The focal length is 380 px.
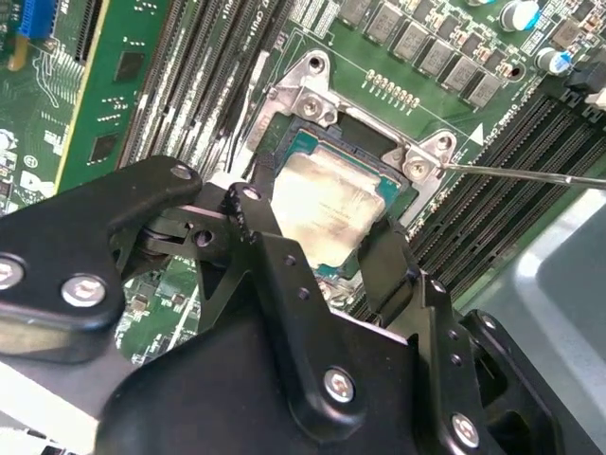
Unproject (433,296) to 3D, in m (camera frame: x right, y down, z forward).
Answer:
(0.039, 0.021, 0.110)

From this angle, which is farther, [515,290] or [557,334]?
[515,290]

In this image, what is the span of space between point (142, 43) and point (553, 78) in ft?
0.44

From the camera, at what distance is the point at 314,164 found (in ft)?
0.46

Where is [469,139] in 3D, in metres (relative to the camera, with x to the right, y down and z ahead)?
(0.063, -0.032, 0.141)

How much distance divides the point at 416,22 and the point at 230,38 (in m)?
0.06

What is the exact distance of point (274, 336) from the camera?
0.232 feet

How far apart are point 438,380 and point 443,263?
0.330 feet

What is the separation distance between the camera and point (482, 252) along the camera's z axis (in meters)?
0.17

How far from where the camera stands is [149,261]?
0.10 metres

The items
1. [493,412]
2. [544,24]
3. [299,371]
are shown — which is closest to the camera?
[299,371]

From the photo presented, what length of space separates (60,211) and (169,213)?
0.03 m

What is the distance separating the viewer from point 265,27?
4.82 inches

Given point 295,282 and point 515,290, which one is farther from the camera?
point 515,290

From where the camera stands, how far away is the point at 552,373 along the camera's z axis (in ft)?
0.43

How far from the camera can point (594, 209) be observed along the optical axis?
149 mm

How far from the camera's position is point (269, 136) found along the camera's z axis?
141mm

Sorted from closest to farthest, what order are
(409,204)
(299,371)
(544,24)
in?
(299,371) < (544,24) < (409,204)

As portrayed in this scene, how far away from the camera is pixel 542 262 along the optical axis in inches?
6.24

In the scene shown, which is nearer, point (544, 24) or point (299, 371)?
point (299, 371)

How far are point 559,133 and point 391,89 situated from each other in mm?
65

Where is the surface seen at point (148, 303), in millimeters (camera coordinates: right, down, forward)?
(-76, 39, 187)
